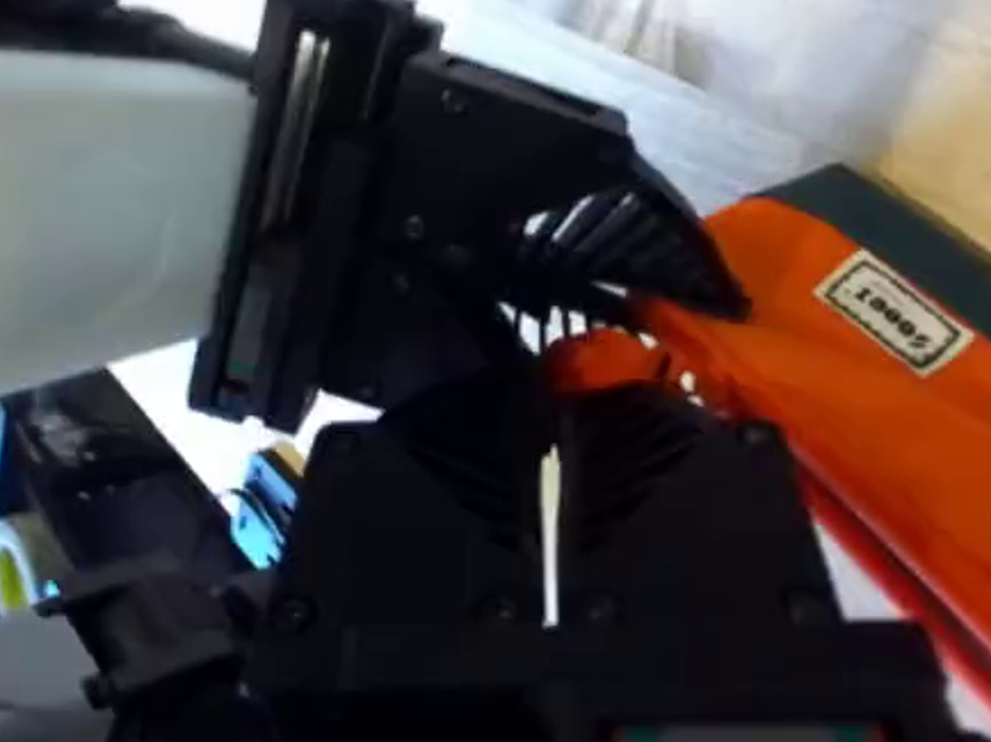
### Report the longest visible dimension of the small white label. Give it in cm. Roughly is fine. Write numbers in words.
four centimetres

